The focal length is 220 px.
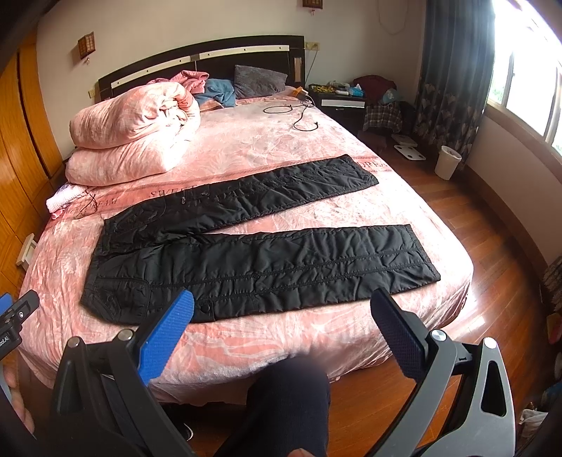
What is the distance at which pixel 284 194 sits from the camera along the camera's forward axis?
24.33 inches

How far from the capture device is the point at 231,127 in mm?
1045

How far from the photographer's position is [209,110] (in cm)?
131.2

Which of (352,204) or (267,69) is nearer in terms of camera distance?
(352,204)

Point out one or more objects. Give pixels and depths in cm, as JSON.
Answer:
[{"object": "nightstand", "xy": [344, 100], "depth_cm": 162.3}, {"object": "white bin", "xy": [447, 162], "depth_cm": 150.6}]

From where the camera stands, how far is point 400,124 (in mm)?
2022

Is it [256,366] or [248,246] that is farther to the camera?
[248,246]

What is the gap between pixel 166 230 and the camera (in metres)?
0.500

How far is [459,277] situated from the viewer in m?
0.436

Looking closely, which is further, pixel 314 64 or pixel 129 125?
pixel 314 64

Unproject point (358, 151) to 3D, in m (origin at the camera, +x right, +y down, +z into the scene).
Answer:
(0.338, -0.355, 0.878)

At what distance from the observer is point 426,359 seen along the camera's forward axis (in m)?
0.058

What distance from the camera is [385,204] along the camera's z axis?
0.628m

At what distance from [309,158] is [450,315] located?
0.788 meters

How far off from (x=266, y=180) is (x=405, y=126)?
2.371m

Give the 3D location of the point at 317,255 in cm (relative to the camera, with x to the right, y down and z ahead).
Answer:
(7.9, 5.5, 47.7)

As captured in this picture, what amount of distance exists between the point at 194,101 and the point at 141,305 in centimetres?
102.1

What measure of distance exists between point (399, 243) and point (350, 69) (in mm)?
2114
